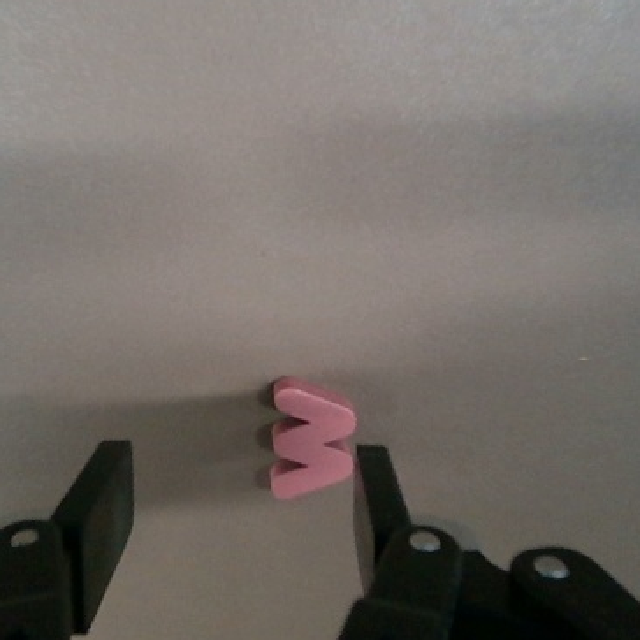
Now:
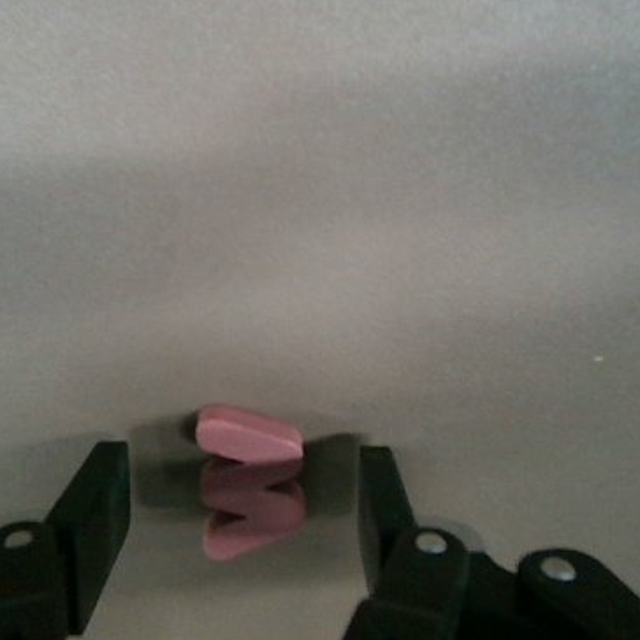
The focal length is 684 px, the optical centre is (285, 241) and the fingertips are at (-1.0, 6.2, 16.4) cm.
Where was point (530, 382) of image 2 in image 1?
[530, 374]
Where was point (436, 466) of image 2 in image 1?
[456, 437]
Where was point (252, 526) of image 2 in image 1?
[312, 473]
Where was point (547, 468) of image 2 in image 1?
[542, 445]
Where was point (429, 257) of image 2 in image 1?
[447, 268]
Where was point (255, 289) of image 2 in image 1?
[294, 282]
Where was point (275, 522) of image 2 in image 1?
[331, 470]
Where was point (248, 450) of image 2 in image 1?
[313, 413]
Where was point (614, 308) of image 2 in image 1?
[597, 320]
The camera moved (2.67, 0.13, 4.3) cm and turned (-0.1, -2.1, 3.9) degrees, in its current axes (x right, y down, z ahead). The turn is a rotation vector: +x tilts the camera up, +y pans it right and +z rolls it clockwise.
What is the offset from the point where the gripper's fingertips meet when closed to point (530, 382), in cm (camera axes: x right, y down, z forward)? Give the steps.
Match in image 1: (530, 374)
Lens distortion: small
Corrected for the turn = (530, 374) rotated by (0.1, 2.1, -3.9) degrees = (567, 357)
Parallax in x = 567 - 530 = 37 px
Pixels from centre = 567 - 285 = 282 px
Depth = (focal length × move right - pixels from centre × move ahead) / parallax = (684 × 2.67 - 282 × 4.3) / 37 = (1826.28 - 1212.6) / 37 = 613.68 / 37 = 16.6 cm
Right of the camera = (x - centre x) × depth / focal length = (530 - 285) × 16.6 / 684 = 5.9 cm
Down from the camera = (y - centre y) × depth / focal length = (382 - 241) × 16.6 / 684 = 3.4 cm
Offset = (right, down, depth) - fingertips = (5.9, 3.4, 16.6) - (-1.0, 6.2, 16.4) = (6.9, -2.8, 0.2) cm
Between the fingers? no
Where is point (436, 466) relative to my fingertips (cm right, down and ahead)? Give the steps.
Match in image 1: (456, 437)
Lens distortion: small
Corrected for the turn = (456, 437) rotated by (0.1, 2.1, -3.9) degrees = (496, 425)
Parallax in x = 496 - 436 = 60 px
Pixels from centre = 496 - 285 = 211 px
Depth = (focal length × move right - pixels from centre × move ahead) / parallax = (684 × 2.67 - 211 × 4.3) / 60 = (1826.28 - 907.3) / 60 = 918.98 / 60 = 15.3 cm
Right of the camera = (x - centre x) × depth / focal length = (436 - 285) × 15.3 / 684 = 3.4 cm
Down from the camera = (y - centre y) × depth / focal length = (466 - 241) × 15.3 / 684 = 5.0 cm
Offset = (right, down, depth) - fingertips = (3.4, 5.0, 15.3) - (-1.0, 6.2, 16.4) = (4.4, -1.2, -1.1) cm
Between the fingers? maybe
